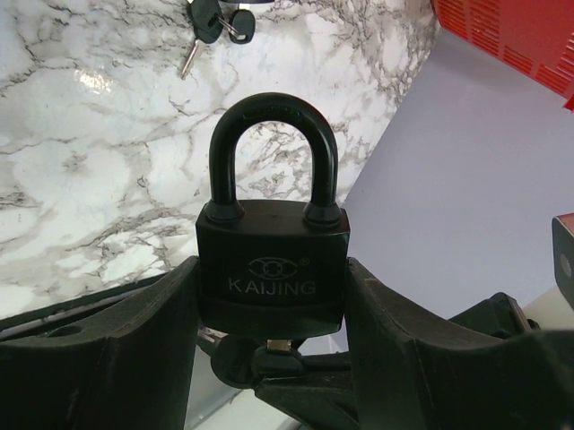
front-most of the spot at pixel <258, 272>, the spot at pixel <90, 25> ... spot at pixel <258, 272>
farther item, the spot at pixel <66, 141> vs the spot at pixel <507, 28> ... spot at pixel <507, 28>
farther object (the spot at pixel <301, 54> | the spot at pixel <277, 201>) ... spot at pixel <301, 54>
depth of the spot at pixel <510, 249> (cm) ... 61.1
